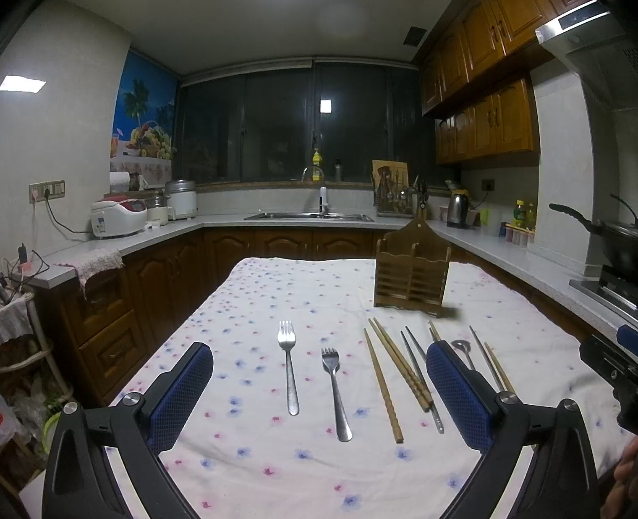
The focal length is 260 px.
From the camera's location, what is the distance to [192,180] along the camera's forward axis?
7.143 ft

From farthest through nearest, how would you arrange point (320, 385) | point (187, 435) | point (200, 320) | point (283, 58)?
1. point (283, 58)
2. point (200, 320)
3. point (320, 385)
4. point (187, 435)

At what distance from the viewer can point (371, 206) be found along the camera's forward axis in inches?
79.56

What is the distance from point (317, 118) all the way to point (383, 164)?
0.72 m

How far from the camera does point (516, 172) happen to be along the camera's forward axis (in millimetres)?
1324

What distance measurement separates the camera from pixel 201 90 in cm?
197.6

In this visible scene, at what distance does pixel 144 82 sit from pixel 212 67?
0.70 meters

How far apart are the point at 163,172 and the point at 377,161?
72.86 inches

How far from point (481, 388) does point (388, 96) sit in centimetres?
246.9

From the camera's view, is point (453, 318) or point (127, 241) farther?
point (127, 241)

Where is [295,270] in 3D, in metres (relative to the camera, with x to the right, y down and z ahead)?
(-0.072, 0.034, 0.798)

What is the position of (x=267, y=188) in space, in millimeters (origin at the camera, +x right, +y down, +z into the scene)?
(-417, -576, 2036)

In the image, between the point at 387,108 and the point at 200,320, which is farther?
the point at 387,108

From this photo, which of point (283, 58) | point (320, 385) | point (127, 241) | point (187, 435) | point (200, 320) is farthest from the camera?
point (283, 58)

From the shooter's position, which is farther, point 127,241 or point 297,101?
point 297,101

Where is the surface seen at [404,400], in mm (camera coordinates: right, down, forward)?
(107, 175, 282)

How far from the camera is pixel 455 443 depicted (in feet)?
0.66

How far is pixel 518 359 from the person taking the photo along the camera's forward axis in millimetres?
323

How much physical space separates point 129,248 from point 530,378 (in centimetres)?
132.9

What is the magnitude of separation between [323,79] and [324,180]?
0.98 m

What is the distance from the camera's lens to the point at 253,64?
6.166 ft

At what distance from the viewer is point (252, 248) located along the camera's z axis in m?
1.62

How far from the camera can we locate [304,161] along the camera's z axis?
2.07m
